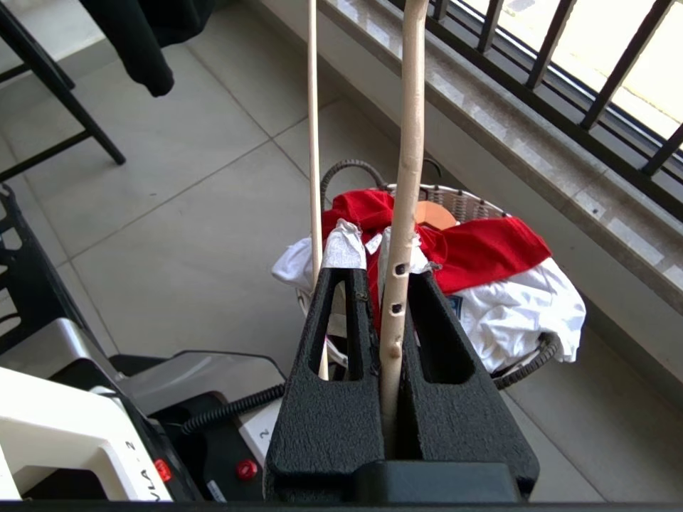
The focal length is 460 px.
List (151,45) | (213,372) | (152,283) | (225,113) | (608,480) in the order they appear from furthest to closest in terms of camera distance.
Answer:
(225,113) → (152,283) → (608,480) → (213,372) → (151,45)

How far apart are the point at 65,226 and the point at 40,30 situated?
0.58 meters

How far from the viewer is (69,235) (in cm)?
118.2

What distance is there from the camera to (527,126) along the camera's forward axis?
2.879 feet

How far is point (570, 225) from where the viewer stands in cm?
83.9

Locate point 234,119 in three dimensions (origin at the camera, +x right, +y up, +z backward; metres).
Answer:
(-0.303, 0.388, -1.311)

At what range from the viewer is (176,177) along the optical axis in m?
1.24

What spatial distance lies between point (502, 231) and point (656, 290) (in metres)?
0.31

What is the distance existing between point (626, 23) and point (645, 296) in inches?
17.22

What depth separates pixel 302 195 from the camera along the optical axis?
119.7 centimetres

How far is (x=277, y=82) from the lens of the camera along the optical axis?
1359 millimetres

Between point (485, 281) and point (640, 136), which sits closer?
point (485, 281)

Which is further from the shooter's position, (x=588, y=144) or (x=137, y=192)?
(x=137, y=192)

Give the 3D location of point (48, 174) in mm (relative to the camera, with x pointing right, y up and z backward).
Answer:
(-824, 229, -1281)

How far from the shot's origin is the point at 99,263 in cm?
113.8

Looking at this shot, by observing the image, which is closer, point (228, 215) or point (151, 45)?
point (151, 45)

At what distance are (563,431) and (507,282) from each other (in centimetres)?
43.1

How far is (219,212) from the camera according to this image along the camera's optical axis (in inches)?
46.36

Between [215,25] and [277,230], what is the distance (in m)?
0.83

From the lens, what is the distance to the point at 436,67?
3.179ft

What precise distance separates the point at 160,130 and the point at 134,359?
773 mm

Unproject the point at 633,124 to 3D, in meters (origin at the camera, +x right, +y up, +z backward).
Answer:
(0.496, 0.224, -0.788)

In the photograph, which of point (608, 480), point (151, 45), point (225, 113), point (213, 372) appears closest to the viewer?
point (151, 45)
